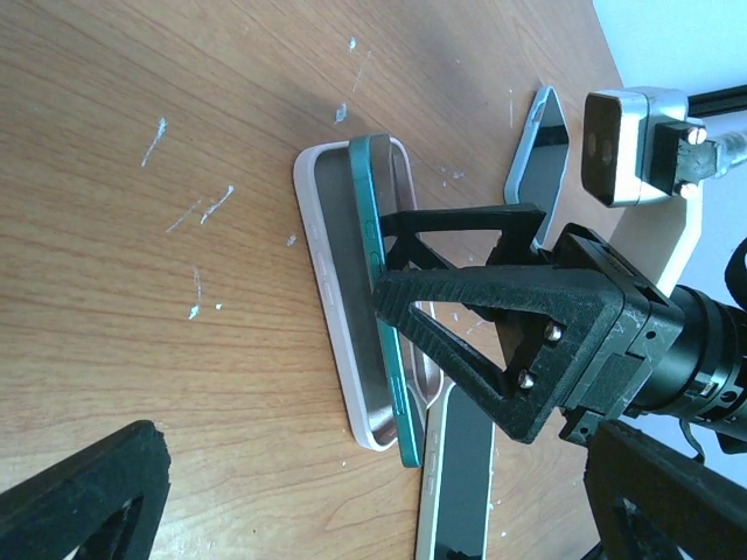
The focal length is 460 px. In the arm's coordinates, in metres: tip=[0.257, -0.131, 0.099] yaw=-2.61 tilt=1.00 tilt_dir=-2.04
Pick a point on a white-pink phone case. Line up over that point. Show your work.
White-pink phone case: at (333, 292)
Going straight down, the gripper lands at: (157, 393)
Offset right in the picture: about 0.074 m
Offset up in the picture: about 0.034 m
Picture right, in the arm's axes = (cos(yaw), sin(yaw)) = (cos(-2.61), sin(-2.61)) = (-0.862, -0.507)
Picture up, in the arm's axes = (-sin(yaw), cos(yaw)) = (0.507, -0.862)
Move = offset right * picture right + offset up * picture up = 0.074 * (-0.862, -0.507) + 0.034 * (0.507, -0.862) = (-0.047, -0.067) m
Goal = tip + move = (0.257, -0.131) + (-0.047, -0.067) = (0.210, -0.198) m
Length of the move = sqrt((-0.047)^2 + (-0.067)^2) = 0.082 m
Lined up already (within 0.02 m)? 0.082 >= 0.02, so no
